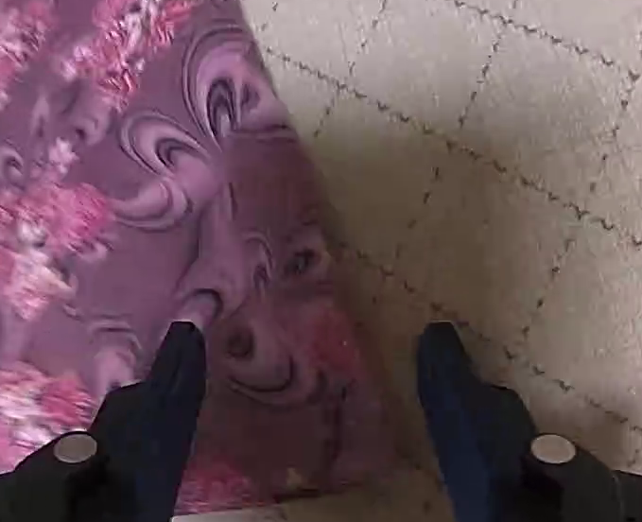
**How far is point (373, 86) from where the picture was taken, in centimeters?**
about 16 centimeters

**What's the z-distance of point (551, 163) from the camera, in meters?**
about 0.13 meters

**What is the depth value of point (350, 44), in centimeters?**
about 17 centimeters

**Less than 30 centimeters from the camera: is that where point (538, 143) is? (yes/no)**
yes

